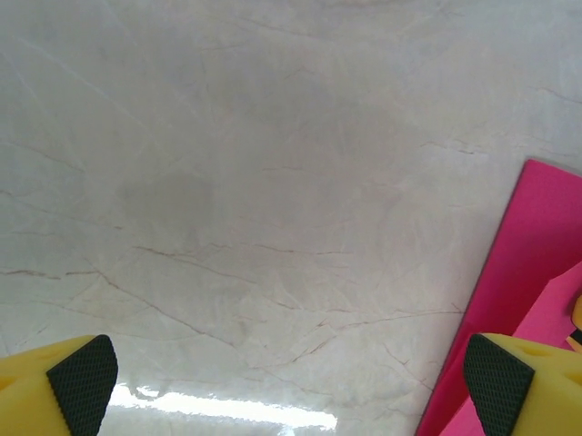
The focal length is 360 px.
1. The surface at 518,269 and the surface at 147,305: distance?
~17.6 centimetres
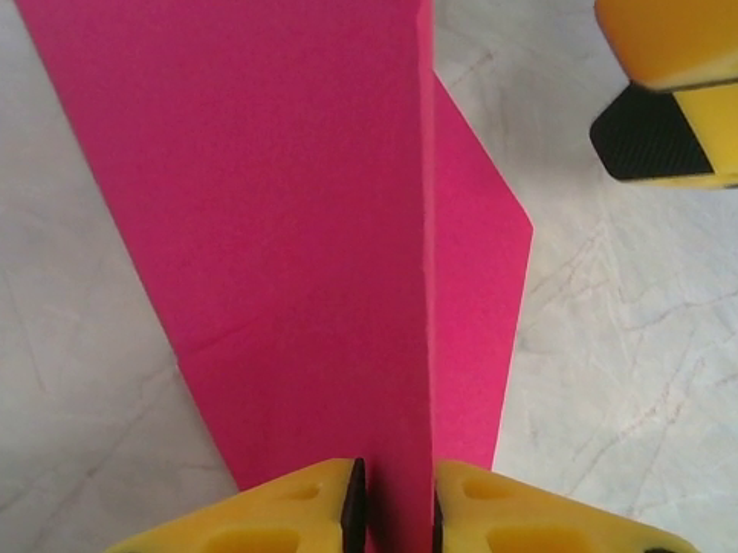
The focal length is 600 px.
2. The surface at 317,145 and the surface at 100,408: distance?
~7.1 centimetres
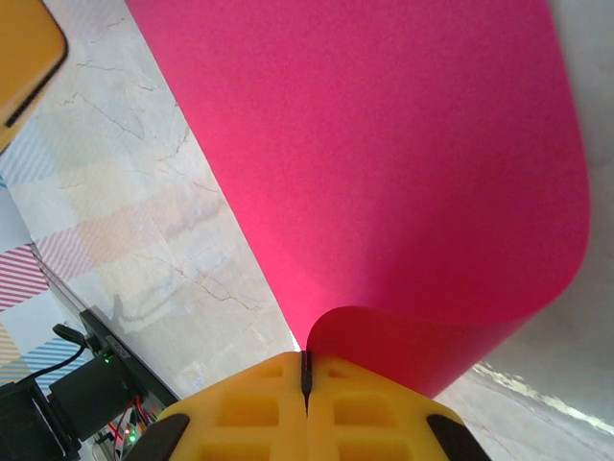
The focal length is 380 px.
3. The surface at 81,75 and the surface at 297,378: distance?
~17.5 centimetres
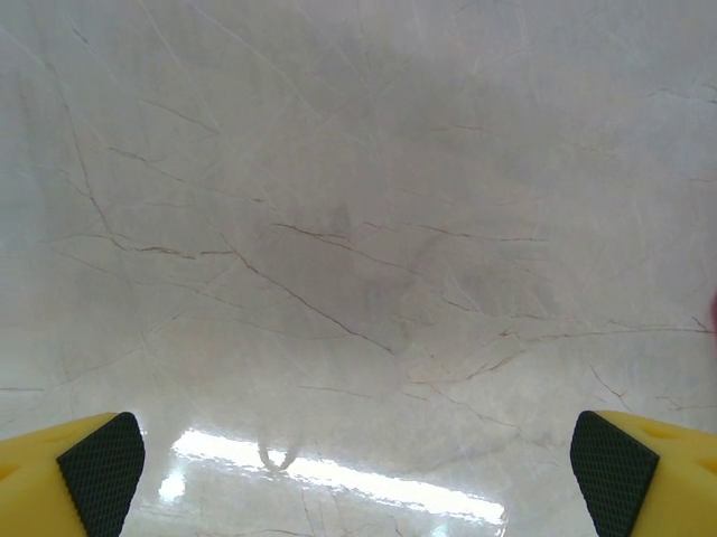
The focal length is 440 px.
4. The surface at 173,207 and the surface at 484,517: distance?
~14.6 centimetres
